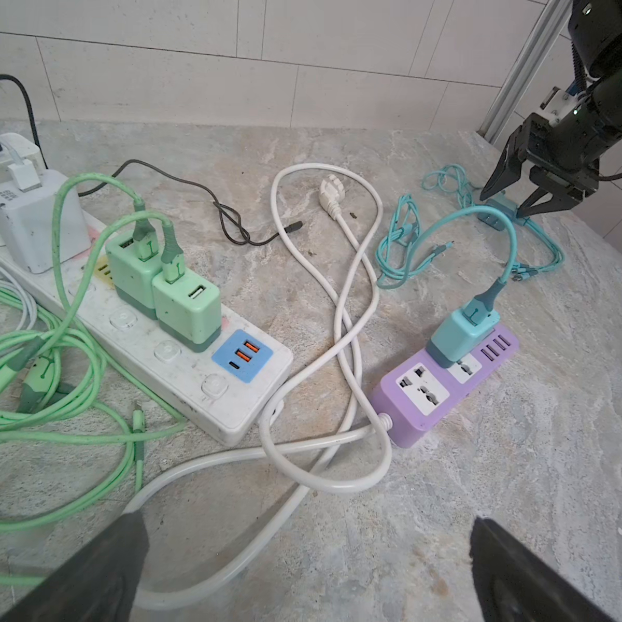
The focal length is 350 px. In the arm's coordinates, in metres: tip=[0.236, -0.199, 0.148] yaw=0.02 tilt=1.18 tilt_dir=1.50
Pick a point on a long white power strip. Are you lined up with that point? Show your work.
Long white power strip: pixel (159, 345)
Going straight down, the gripper lands at: (252, 595)
Error right in the image: about -0.080 m
Error up in the image: about 0.132 m
Image right, in the arm's axes = (cos(yaw), sin(yaw)) = (cos(0.02), sin(0.02)) = (1.000, 0.020)
Image up, in the arm's axes = (-sin(yaw), cos(yaw)) = (-0.020, 1.000)
Move = error right * image right + error up * image up = -0.080 * (1.000, 0.020) + 0.132 * (-0.020, 1.000) = (-0.083, 0.130) m
New position = tip + move = (0.236, -0.199) + (-0.083, 0.130) = (0.153, -0.069) m
Distance to move = sqrt((-0.083)^2 + 0.130^2) = 0.154 m
Lined up (within 0.02 m)? 0.154 >= 0.02, so no
